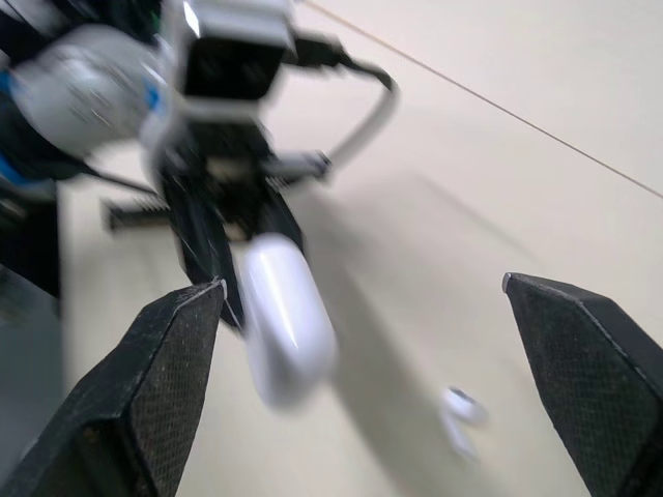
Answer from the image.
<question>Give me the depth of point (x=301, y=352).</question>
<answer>106 millimeters</answer>
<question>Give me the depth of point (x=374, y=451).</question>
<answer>202 millimeters</answer>
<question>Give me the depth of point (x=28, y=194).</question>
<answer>281 millimeters</answer>
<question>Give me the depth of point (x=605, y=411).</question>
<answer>66 millimeters</answer>
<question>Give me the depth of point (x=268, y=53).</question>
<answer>149 millimeters</answer>
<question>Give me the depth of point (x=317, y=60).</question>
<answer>192 millimeters</answer>
